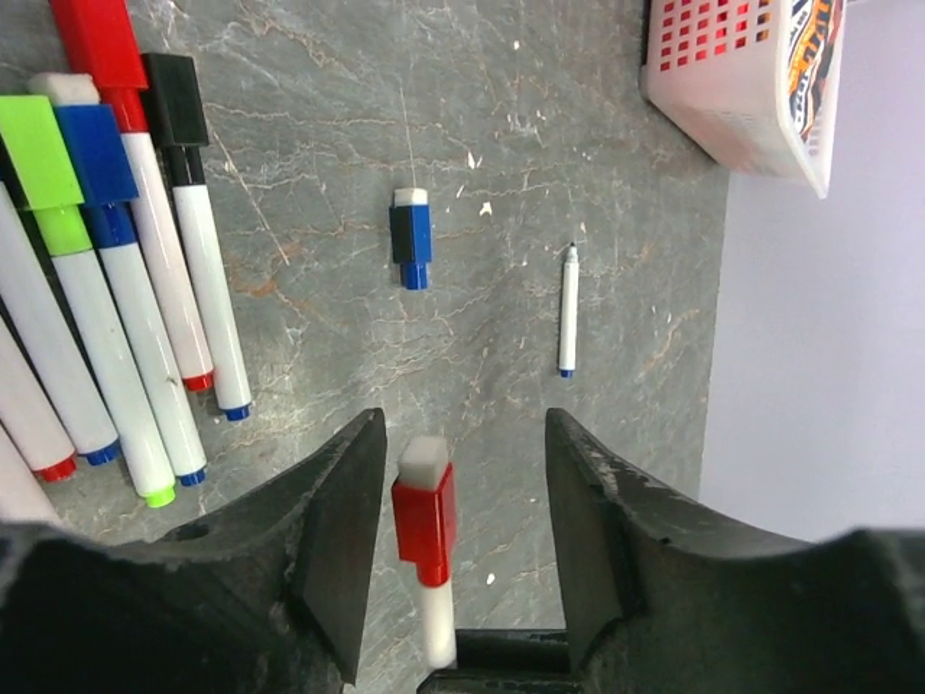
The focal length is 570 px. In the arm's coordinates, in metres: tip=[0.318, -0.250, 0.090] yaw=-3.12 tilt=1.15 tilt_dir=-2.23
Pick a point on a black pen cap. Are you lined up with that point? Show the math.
Black pen cap: pixel (171, 101)
Where the gripper would land if it went straight down: (278, 390)
Gap right in the picture ~ -0.040 m
Gap up in the picture ~ 0.084 m
Picture right, in the arm's axes = (cos(yaw), sin(yaw)) = (cos(-3.12), sin(-3.12)) = (-1.000, -0.022)
Picture up, in the arm's axes = (-sin(yaw), cos(yaw)) = (0.022, -1.000)
Move = gap right * picture right + gap up * picture up = -0.040 * (-1.000, -0.022) + 0.084 * (0.022, -1.000) = (0.042, -0.083) m
Target = tip + move = (0.318, -0.250) + (0.042, -0.083) = (0.360, -0.333) m
Length of the move = sqrt(0.042**2 + (-0.083)**2) = 0.093 m
Lined up (within 0.02 m)? 0.093 >= 0.02, so no
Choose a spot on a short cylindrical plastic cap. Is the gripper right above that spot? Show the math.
Short cylindrical plastic cap: pixel (107, 454)
Where the gripper would land if it went straight down: (278, 390)
Gap right in the picture ~ -0.057 m
Gap up in the picture ~ -0.008 m
Picture right, in the arm's axes = (cos(yaw), sin(yaw)) = (cos(-3.12), sin(-3.12)) = (-1.000, -0.022)
Picture up, in the arm's axes = (-sin(yaw), cos(yaw)) = (0.022, -1.000)
Move = gap right * picture right + gap up * picture up = -0.057 * (-1.000, -0.022) + (-0.008) * (0.022, -1.000) = (0.057, 0.009) m
Target = tip + move = (0.318, -0.250) + (0.057, 0.009) = (0.375, -0.241) m
Length of the move = sqrt(0.057**2 + 0.009**2) = 0.058 m
Lined up (within 0.02 m)? 0.058 >= 0.02, so no
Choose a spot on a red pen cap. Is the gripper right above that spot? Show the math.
Red pen cap: pixel (94, 28)
Where the gripper would land if it went straight down: (278, 390)
Gap right in the picture ~ -0.057 m
Gap up in the picture ~ 0.096 m
Picture right, in the arm's axes = (cos(yaw), sin(yaw)) = (cos(-3.12), sin(-3.12)) = (-1.000, -0.022)
Picture up, in the arm's axes = (-sin(yaw), cos(yaw)) = (0.022, -1.000)
Move = gap right * picture right + gap up * picture up = -0.057 * (-1.000, -0.022) + 0.096 * (0.022, -1.000) = (0.059, -0.095) m
Target = tip + move = (0.318, -0.250) + (0.059, -0.095) = (0.377, -0.345) m
Length of the move = sqrt(0.059**2 + (-0.095)**2) = 0.112 m
Lined up (within 0.02 m)? 0.112 >= 0.02, so no
